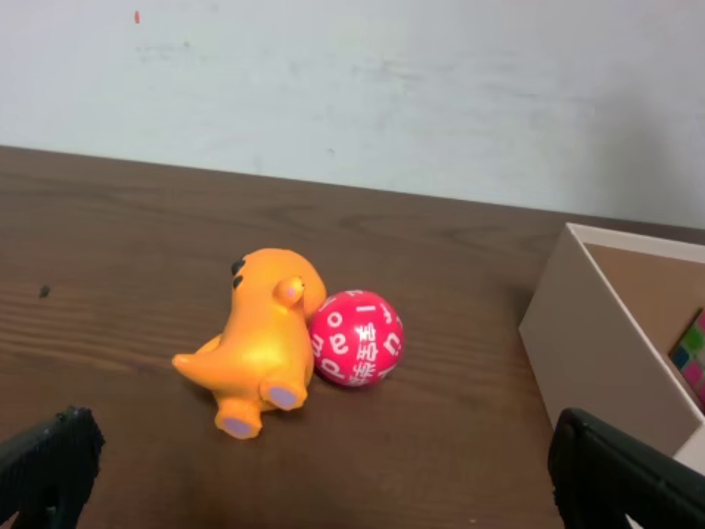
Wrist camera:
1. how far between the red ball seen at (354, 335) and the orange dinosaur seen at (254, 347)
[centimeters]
Approximately 6.6 cm.
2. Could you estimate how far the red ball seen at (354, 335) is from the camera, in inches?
Approximately 11.5 in.
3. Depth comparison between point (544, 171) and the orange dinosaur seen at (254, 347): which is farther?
Point (544, 171).
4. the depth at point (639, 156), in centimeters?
Approximately 61.2 cm.
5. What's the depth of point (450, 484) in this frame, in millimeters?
Approximately 277 mm.
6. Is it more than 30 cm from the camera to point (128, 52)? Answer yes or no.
Yes.
